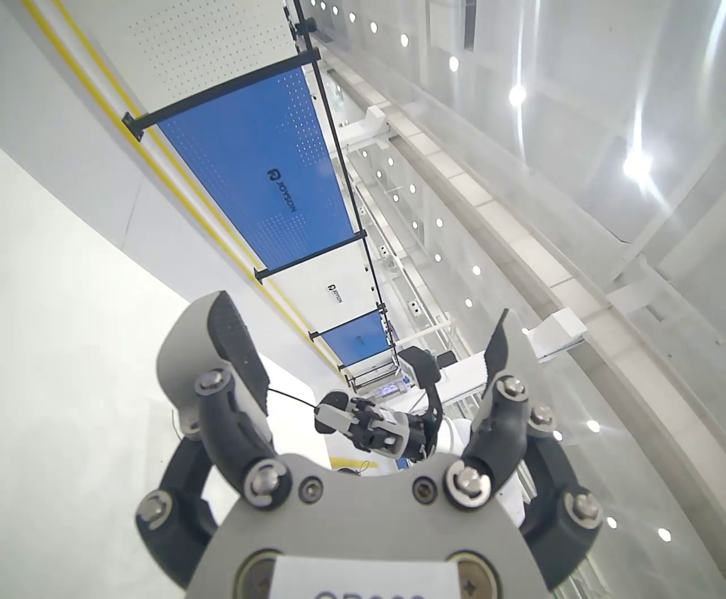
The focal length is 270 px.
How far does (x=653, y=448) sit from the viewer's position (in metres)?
3.32

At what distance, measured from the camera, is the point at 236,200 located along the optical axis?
2037 millimetres

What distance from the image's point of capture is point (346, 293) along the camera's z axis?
322.0 cm

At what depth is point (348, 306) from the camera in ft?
11.19

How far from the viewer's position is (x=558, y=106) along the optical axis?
342.1 centimetres

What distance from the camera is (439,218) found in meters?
6.12

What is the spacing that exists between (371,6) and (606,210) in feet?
19.53

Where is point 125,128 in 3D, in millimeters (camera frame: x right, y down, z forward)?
(-1378, -970, 1427)

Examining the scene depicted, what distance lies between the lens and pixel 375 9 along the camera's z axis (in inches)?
200.61

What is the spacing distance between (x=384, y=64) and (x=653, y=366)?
7495 millimetres

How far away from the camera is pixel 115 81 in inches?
51.43

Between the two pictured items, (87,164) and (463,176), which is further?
(463,176)

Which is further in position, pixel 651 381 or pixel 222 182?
pixel 651 381

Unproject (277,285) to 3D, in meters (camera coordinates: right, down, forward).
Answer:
(-0.965, -0.155, 2.854)

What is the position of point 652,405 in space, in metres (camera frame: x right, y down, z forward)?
(3.584, 1.333, 3.138)

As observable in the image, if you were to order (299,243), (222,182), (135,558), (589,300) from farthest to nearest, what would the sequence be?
1. (589,300)
2. (299,243)
3. (222,182)
4. (135,558)

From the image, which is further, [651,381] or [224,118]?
[651,381]

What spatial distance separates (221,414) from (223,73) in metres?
2.01

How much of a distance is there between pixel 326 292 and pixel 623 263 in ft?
13.32

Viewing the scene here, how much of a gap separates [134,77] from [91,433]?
1.98m

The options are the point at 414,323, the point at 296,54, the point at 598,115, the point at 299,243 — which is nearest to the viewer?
the point at 296,54

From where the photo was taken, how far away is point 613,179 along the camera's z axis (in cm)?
325.7

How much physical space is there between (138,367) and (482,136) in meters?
5.79
